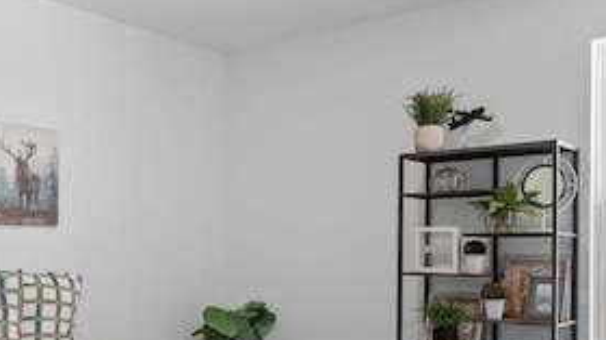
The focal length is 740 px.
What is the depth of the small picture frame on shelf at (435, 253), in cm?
397.4
